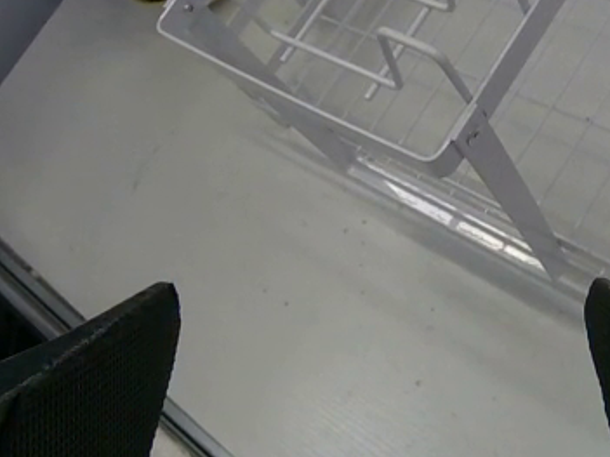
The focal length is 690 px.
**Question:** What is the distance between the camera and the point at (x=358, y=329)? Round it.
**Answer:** Around 47 cm.

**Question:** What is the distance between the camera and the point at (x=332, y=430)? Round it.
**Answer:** Around 46 cm.

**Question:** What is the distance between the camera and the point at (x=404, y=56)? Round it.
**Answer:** Around 53 cm.

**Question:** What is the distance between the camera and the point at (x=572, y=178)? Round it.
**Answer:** Around 43 cm.

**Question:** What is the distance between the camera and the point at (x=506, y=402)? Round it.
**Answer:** Around 41 cm.

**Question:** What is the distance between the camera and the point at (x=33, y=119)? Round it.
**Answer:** Around 73 cm.

